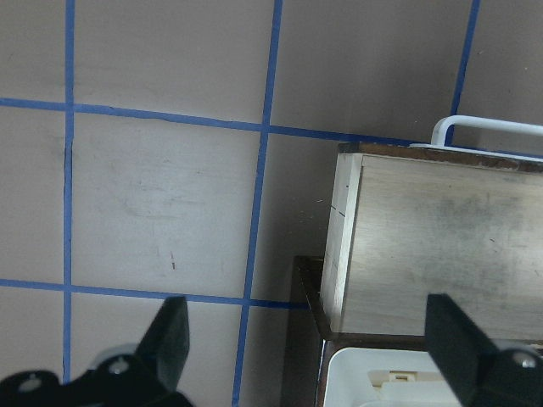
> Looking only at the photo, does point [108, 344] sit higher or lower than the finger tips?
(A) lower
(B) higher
A
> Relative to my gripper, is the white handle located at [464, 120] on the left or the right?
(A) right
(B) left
A
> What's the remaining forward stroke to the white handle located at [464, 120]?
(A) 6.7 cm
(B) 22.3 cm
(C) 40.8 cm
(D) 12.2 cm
B
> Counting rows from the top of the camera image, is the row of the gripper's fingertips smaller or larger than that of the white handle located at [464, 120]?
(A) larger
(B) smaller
A
